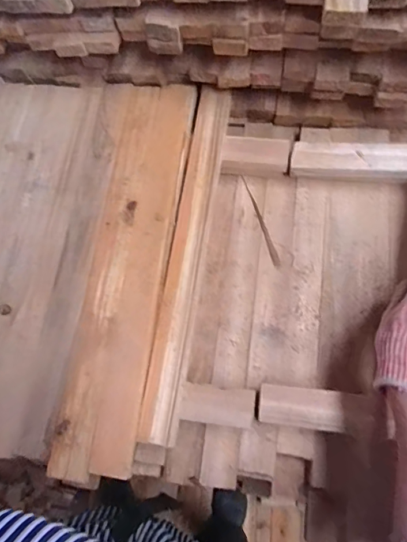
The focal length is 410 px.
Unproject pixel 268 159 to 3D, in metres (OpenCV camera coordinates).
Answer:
(0.091, -0.155, 0.578)

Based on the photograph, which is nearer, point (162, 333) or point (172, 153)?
point (162, 333)

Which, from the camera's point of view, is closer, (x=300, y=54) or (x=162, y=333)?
(x=162, y=333)

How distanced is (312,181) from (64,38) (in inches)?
15.22

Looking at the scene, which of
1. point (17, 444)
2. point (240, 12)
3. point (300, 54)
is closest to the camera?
point (17, 444)

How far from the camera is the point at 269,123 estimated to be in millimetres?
650

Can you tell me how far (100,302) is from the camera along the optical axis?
0.48 metres

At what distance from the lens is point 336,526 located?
455mm

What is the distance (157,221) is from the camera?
51.3cm

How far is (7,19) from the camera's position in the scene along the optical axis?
0.53 metres

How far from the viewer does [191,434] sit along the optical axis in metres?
0.49

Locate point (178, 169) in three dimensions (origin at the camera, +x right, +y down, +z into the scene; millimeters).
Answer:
(-33, -134, 541)

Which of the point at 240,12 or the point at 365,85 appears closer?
the point at 240,12

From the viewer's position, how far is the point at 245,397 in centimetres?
46.5

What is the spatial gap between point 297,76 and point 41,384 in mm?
511

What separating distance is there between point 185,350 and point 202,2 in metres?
0.40

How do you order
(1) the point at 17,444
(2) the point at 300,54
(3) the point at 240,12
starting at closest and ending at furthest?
(1) the point at 17,444 < (3) the point at 240,12 < (2) the point at 300,54

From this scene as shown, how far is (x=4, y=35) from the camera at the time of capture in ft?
1.79

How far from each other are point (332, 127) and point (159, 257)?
34.2 centimetres

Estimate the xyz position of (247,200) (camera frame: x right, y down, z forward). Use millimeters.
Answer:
(63, -102, 598)

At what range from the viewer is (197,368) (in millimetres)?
515

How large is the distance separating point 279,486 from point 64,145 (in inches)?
43.84

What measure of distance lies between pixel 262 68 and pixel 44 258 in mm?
384
